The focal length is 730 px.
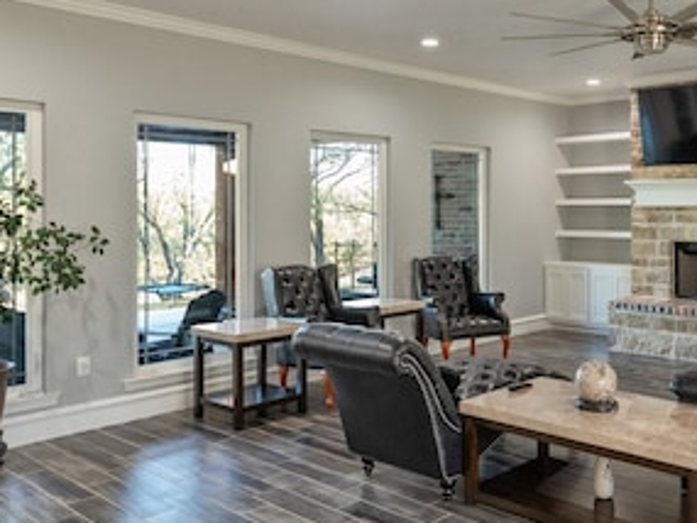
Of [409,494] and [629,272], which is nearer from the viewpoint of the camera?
[409,494]

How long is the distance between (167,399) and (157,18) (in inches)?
107

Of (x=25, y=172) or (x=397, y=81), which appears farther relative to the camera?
(x=397, y=81)

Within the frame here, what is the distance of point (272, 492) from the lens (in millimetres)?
4039

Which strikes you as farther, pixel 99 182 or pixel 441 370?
pixel 99 182

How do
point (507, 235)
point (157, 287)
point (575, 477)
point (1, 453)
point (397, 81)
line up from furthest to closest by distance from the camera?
1. point (507, 235)
2. point (397, 81)
3. point (157, 287)
4. point (1, 453)
5. point (575, 477)

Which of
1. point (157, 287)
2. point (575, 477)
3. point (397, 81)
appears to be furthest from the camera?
point (397, 81)

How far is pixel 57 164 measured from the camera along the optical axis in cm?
518

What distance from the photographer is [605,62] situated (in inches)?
252

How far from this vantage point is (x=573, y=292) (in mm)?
8453

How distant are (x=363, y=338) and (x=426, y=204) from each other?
3854mm

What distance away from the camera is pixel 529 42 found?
227 inches

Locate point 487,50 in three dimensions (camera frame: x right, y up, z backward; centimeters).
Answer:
(120, 182, -607)

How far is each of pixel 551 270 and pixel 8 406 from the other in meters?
5.76

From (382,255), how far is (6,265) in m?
3.22

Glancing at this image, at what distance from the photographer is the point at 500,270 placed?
8.12m

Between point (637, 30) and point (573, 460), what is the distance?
8.06ft

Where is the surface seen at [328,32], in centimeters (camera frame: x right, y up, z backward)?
(-13, 178, -569)

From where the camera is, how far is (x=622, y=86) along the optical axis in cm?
780

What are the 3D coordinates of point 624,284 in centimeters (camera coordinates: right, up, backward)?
(315, -27, -795)

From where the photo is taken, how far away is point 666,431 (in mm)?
2983

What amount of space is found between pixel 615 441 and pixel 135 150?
3.91 meters

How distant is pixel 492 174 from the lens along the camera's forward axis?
313 inches
